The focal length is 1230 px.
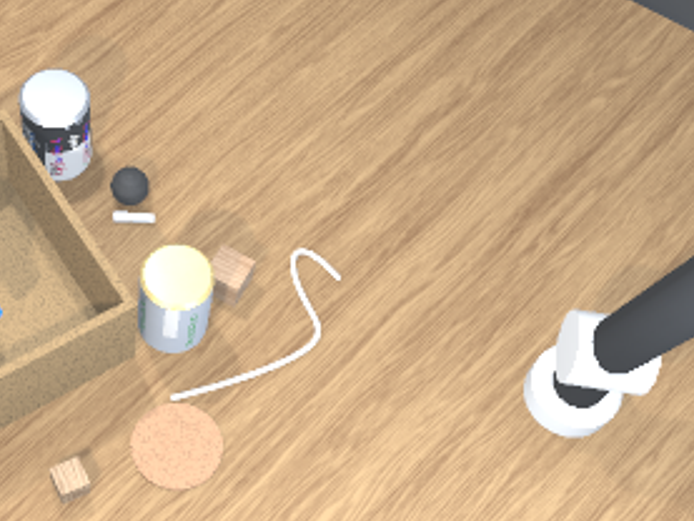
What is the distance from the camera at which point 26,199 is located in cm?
131.0

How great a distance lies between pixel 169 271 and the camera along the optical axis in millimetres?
1199

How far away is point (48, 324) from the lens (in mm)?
1264

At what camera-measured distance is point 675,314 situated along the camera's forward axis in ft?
3.40

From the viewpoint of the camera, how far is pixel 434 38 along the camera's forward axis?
1536 millimetres

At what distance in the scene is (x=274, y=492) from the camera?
4.017 feet

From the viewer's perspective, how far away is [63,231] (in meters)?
1.24
